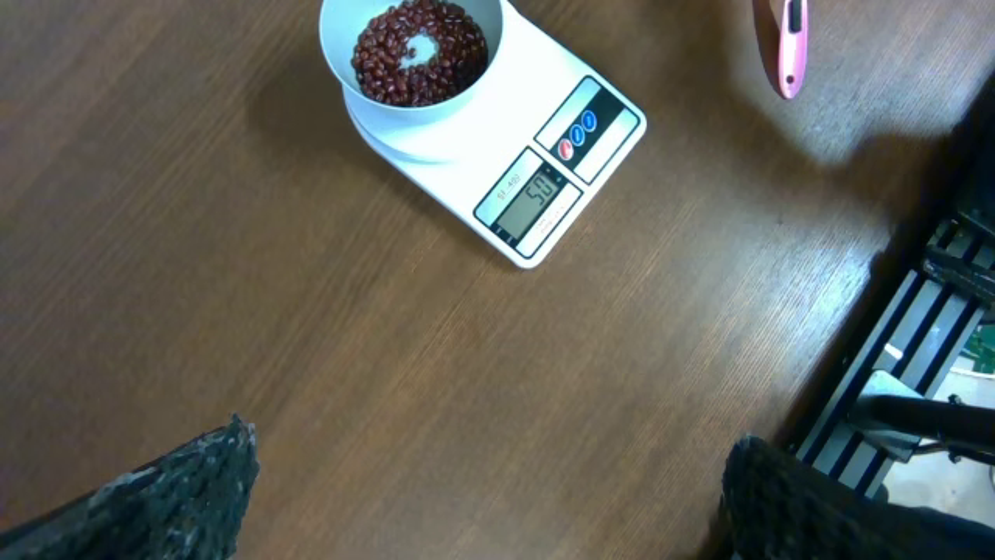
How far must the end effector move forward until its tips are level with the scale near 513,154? Approx. 0.310 meters
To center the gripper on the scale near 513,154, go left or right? Right
